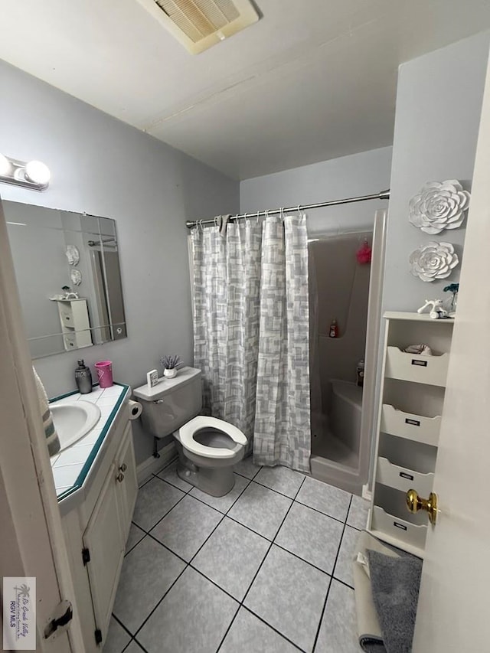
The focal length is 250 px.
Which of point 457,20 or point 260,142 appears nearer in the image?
point 457,20

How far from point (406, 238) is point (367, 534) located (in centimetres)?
160

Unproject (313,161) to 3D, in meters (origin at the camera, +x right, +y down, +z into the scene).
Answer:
(0.56, -1.36, 2.09)

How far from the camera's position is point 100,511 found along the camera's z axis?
3.21ft

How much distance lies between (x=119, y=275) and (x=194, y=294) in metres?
0.60

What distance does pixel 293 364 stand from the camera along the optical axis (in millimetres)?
1775

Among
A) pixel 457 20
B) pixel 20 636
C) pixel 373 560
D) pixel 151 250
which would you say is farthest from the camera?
pixel 151 250

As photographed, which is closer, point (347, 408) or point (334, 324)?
point (347, 408)

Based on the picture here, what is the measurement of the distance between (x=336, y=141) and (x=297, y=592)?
264 cm

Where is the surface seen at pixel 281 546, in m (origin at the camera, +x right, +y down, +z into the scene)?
(0.20, 1.19, 1.37)

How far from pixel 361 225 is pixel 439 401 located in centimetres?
143

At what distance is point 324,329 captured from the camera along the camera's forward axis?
256 centimetres

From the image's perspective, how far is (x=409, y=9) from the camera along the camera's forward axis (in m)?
0.95

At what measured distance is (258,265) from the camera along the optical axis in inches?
71.9

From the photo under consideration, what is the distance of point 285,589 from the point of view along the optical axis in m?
1.18

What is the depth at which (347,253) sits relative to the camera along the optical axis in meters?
2.34

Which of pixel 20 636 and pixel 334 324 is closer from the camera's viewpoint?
pixel 20 636

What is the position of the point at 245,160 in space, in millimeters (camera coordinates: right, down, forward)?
(3, -1348, 2062)

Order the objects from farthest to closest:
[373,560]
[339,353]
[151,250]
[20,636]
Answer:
[339,353] → [151,250] → [373,560] → [20,636]

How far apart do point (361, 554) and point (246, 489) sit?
0.74 metres

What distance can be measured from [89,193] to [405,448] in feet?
7.46

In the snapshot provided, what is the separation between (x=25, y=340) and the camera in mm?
352

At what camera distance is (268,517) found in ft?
5.05
